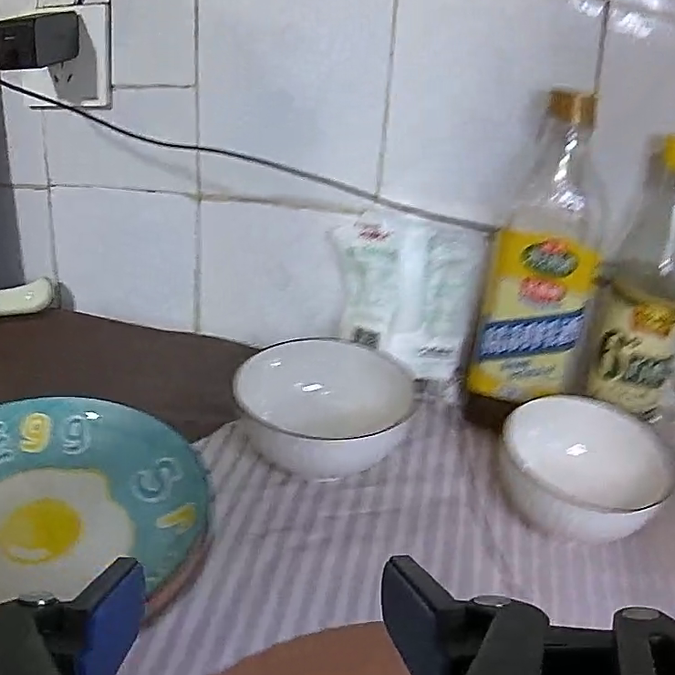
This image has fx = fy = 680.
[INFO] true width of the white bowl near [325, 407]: 0.116 metres
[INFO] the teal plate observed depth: 0.402 metres
